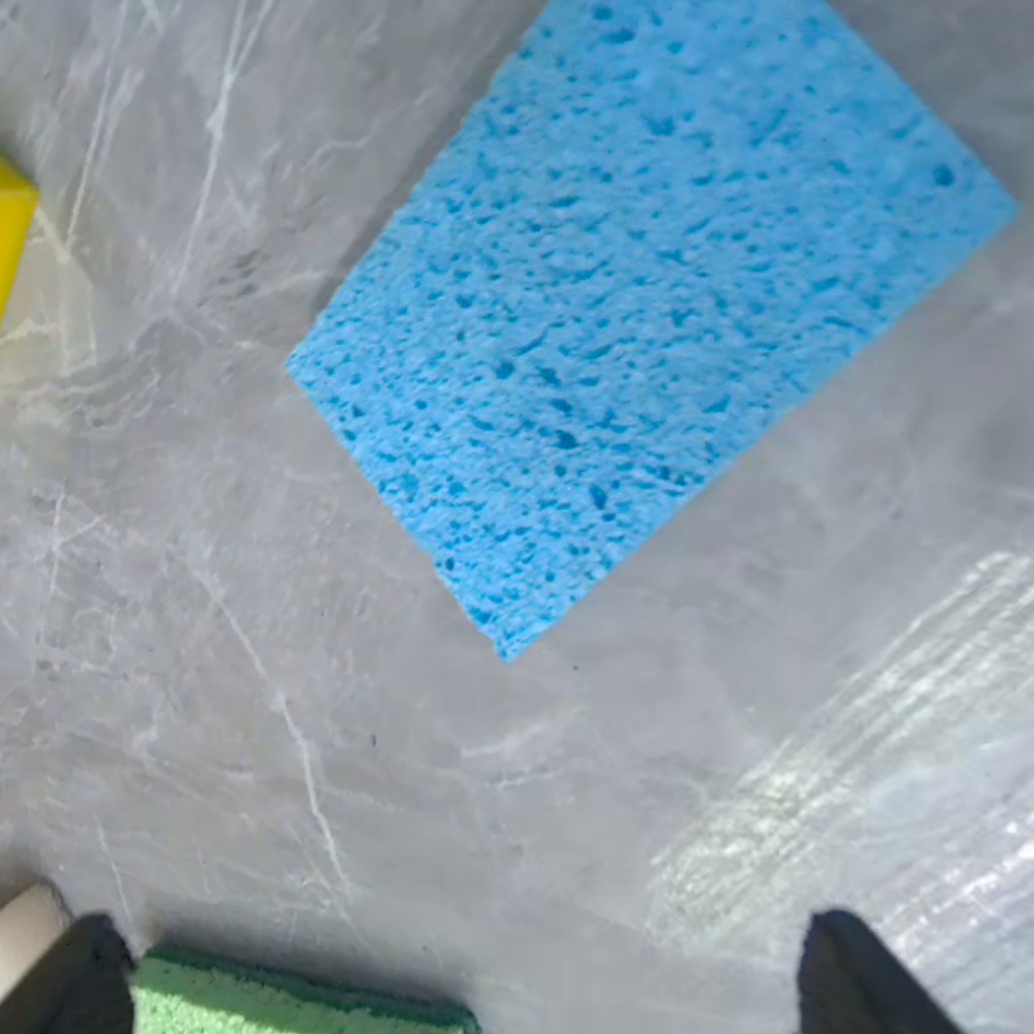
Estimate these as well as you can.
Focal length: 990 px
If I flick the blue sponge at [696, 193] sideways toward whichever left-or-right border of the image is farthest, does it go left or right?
Left.

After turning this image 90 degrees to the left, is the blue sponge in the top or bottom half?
Top.

